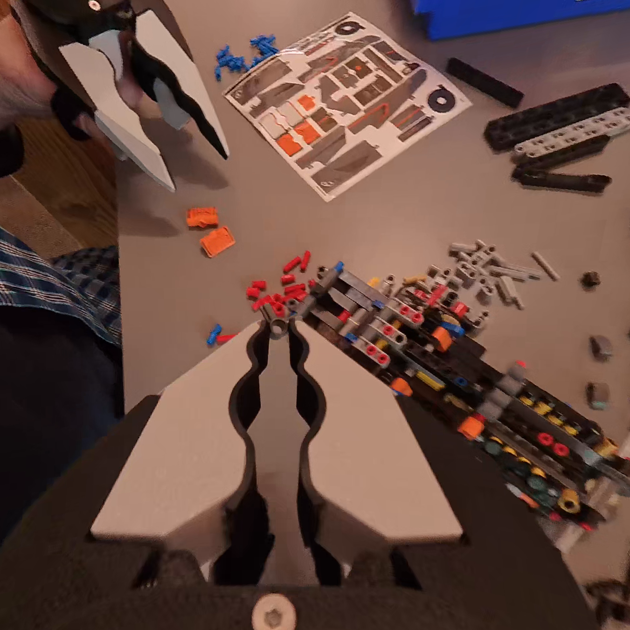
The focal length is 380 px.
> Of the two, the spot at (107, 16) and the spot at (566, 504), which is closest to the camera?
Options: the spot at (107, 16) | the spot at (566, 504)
the spot at (566, 504)
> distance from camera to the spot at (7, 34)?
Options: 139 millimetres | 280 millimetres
280 millimetres
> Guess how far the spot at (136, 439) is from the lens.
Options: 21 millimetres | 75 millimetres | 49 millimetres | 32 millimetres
75 millimetres
